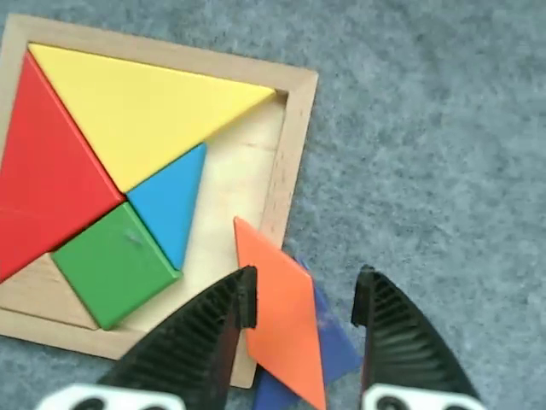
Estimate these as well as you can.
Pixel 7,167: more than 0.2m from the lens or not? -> No
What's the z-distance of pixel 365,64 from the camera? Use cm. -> Around 15.1cm
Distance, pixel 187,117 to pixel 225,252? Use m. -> Around 0.053m
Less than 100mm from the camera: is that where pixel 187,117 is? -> No
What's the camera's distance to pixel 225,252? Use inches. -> Around 5.9in
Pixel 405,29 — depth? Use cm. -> Around 15.0cm
